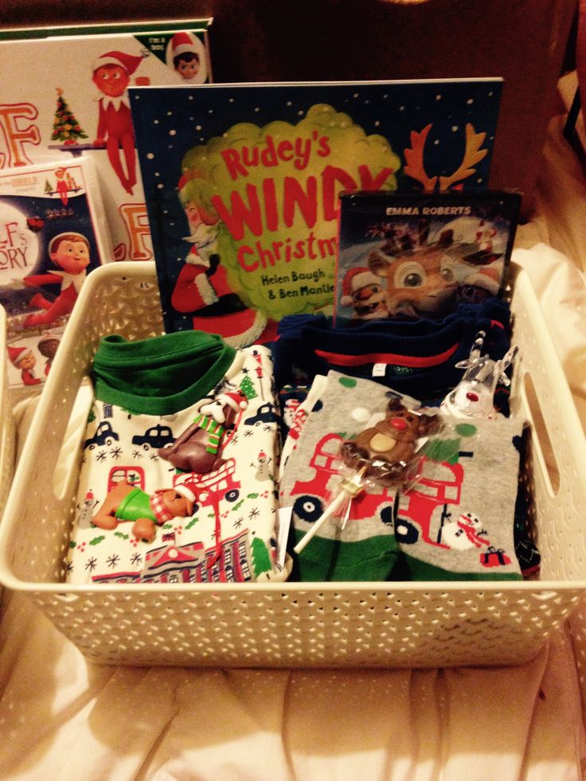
What's the depth of point (102,118) in this frame?

72.3 cm

What's the 3D distance the folded clothing at (177,465) to the children's picture book at (288,184)?

22.1 cm

Estimate the distance between the camera and the patterned knit sock at (322,483).

60.1 cm

Find out if point (349,466) is farther than 100 cm from the camera

No

Is the gap between the camera and the children's picture book at (288,184) smaller than 26 cm?

No

